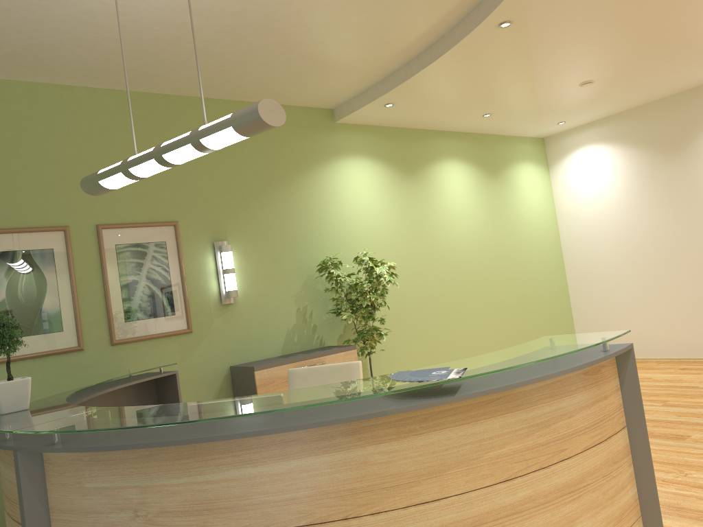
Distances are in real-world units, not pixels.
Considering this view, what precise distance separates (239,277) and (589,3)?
12.1ft

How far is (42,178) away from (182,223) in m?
1.18

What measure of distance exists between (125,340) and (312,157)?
8.78 ft

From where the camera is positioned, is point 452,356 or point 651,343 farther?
point 651,343

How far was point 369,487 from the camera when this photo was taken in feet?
6.74

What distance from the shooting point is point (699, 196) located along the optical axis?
24.5 ft

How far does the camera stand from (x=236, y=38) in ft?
15.1

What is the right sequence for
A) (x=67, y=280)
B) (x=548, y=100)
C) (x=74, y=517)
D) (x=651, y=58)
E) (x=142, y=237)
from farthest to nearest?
(x=548, y=100) > (x=651, y=58) > (x=142, y=237) > (x=67, y=280) > (x=74, y=517)

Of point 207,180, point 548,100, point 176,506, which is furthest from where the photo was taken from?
point 548,100

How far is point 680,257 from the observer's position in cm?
769

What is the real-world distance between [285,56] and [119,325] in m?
2.61

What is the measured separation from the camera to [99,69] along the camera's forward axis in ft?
15.7

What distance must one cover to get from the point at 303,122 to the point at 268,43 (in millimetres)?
1674

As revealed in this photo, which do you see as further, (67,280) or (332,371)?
(67,280)

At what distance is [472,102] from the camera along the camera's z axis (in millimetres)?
6675

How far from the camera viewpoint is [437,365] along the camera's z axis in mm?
2460

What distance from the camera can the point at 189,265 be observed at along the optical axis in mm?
5447

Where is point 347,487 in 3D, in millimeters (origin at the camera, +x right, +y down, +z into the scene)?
(-15, 753, 2046)

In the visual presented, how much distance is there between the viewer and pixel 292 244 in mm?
6136

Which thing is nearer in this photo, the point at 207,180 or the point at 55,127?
the point at 55,127

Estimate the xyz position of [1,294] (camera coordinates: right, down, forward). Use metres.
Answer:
(-2.60, 0.23, 4.52)

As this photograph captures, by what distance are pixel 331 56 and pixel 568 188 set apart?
497 cm

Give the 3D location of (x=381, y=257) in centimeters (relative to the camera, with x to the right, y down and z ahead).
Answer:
(34, -7, 684)
